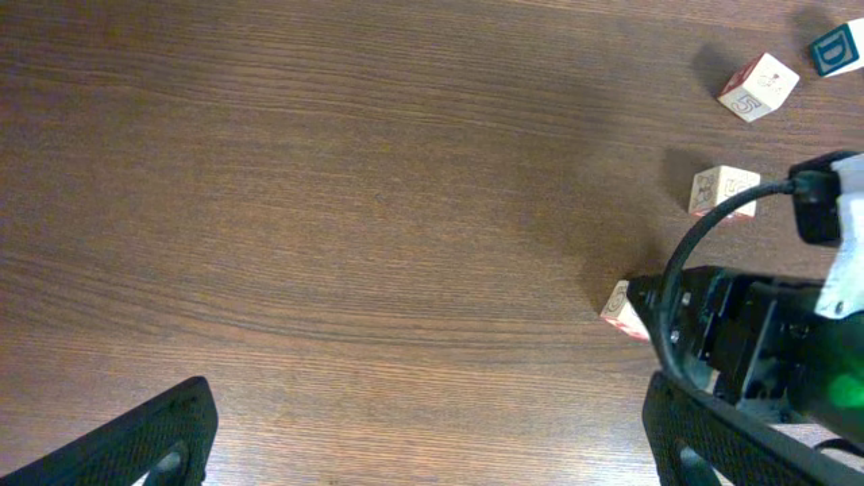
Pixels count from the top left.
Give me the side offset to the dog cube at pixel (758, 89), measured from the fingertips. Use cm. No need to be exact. Right by 23 cm
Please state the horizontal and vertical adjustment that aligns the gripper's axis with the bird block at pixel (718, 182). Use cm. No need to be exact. Right by 20 cm, down by 2 cm
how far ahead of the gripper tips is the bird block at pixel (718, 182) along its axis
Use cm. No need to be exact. Around 22 cm
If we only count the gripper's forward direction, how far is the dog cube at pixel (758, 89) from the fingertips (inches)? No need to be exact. Around 10 in
